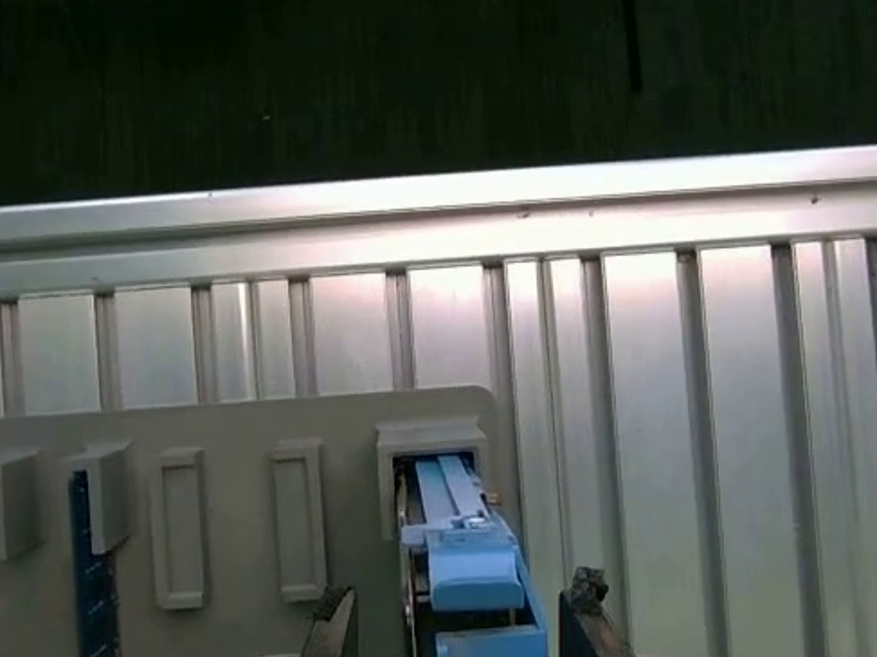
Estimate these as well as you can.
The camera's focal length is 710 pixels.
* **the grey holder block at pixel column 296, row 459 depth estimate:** 27.1 centimetres
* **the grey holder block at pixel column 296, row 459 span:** 6.0 centimetres
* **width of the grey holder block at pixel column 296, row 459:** 1.8 centimetres
